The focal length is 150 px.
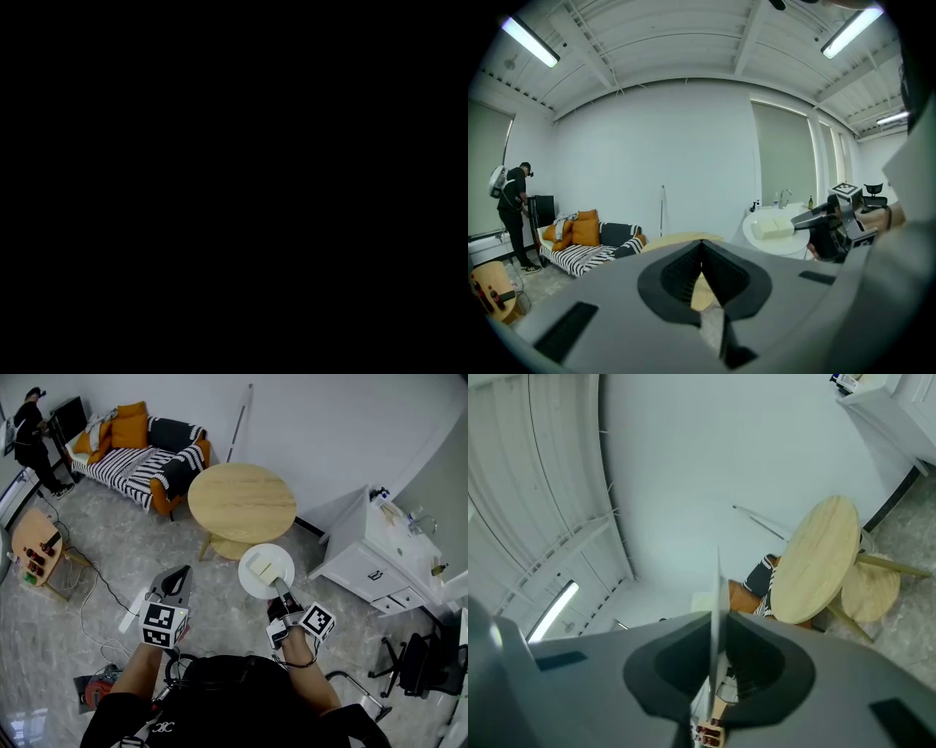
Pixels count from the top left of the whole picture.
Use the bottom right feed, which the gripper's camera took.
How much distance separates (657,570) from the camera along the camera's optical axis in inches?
114.87

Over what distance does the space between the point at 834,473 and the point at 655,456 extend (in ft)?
4.663

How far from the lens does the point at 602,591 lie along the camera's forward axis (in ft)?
9.600

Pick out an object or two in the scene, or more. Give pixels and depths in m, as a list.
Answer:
- table [817, 561]: 0.445 m

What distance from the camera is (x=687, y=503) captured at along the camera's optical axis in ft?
4.638

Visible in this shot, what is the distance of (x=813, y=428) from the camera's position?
53.3 cm

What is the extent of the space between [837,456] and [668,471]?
1.320m

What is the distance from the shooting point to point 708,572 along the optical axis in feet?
7.082

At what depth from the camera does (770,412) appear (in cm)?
58.2

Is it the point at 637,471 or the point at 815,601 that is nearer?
the point at 815,601

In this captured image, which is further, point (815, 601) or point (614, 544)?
point (614, 544)

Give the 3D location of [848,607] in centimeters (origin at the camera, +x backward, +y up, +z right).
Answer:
(-59.2, -27.9, 75.1)

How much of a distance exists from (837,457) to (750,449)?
57.5cm

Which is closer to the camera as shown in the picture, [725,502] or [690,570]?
[725,502]

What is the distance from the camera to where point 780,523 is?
3.691 ft

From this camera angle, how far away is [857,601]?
54.3cm

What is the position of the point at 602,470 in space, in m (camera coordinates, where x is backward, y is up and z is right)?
(-1.430, 0.964, -1.155)

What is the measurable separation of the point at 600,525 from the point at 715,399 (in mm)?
1987
